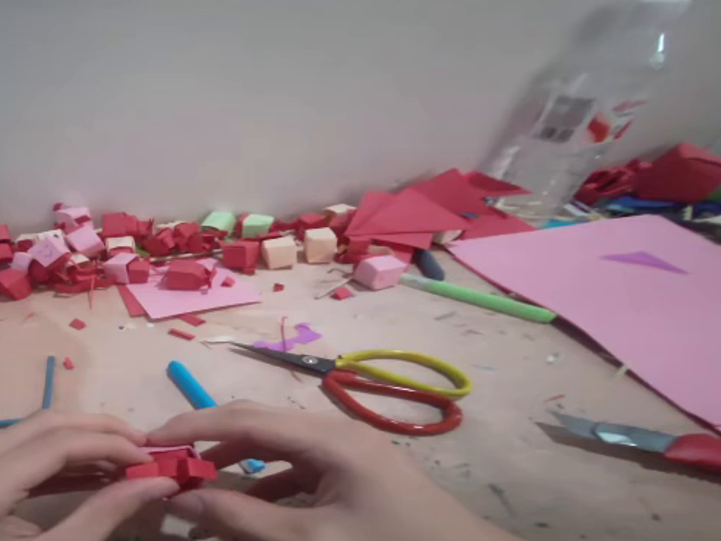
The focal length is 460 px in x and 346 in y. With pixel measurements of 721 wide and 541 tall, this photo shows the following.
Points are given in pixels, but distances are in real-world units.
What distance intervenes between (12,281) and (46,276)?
0.105ft

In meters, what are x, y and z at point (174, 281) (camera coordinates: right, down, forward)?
(-0.154, 0.004, 0.404)

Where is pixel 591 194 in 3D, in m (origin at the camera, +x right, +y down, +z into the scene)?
(0.220, -0.093, 0.696)

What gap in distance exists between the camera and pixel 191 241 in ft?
1.54

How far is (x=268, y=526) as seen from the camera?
0.15 metres

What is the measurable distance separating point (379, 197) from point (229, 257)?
0.17 meters

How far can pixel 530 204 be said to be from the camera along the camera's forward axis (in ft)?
2.00

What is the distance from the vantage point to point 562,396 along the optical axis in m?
0.37

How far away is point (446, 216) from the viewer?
1.889 ft

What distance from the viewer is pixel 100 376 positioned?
0.946 feet

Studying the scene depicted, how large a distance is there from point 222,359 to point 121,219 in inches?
9.64

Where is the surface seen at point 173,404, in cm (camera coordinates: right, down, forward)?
(-11.2, 11.2, 28.1)

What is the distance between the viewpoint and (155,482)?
0.15 metres

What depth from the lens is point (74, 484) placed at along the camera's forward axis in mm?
170

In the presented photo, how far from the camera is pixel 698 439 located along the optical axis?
33.6 centimetres
